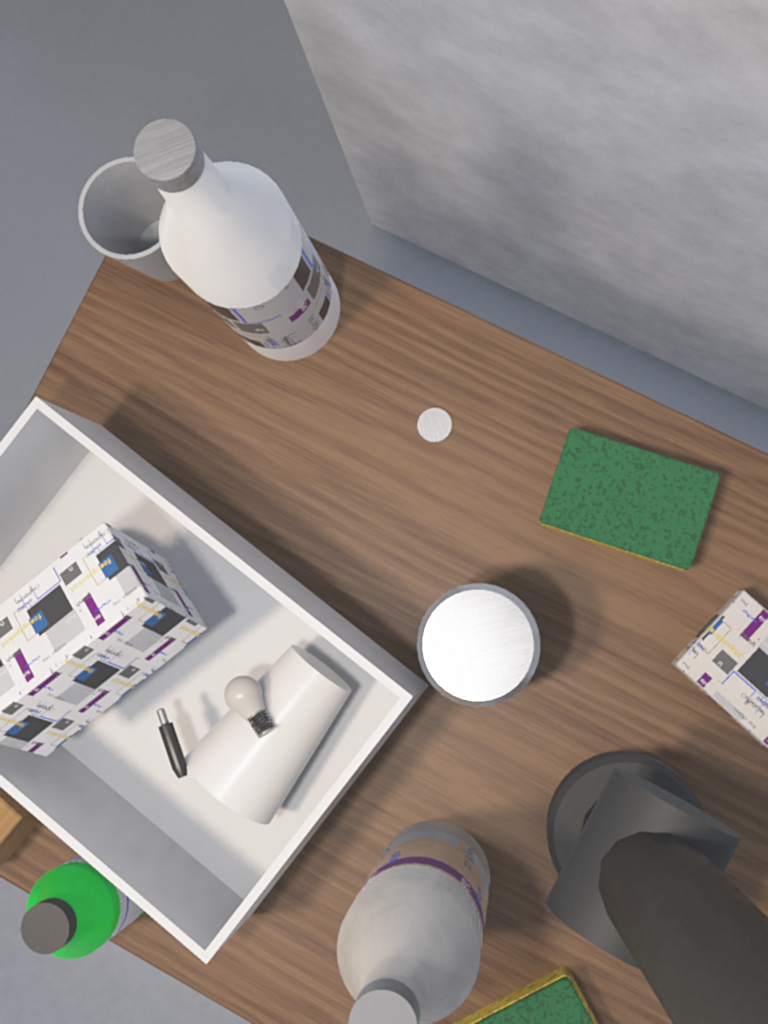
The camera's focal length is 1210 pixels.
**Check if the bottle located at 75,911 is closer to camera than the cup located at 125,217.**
yes

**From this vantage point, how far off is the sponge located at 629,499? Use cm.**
80.5 centimeters

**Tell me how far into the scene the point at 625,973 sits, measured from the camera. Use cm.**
80.6 centimeters

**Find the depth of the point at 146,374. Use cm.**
87.9 centimeters

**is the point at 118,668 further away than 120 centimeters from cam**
no

